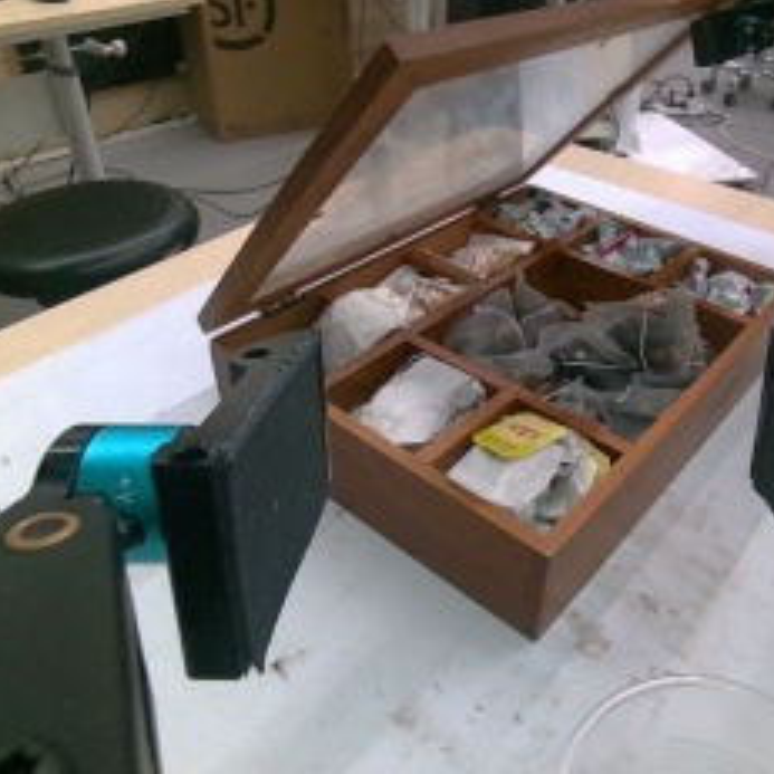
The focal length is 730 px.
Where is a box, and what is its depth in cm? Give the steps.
Pixel: (269, 25)
Opposite edges: (185, 55), (350, 55)
Size in pixels = 350 - 185 = 165 px
True size ≈ 54.3 cm
Distance from the camera = focal length × true size / size in pixels = 730 × 54.3 / 165 = 240.2 cm
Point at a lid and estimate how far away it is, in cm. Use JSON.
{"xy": [477, 95], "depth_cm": 27.4}
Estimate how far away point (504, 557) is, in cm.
26.2
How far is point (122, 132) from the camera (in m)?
2.451
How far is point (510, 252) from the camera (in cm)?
42.6
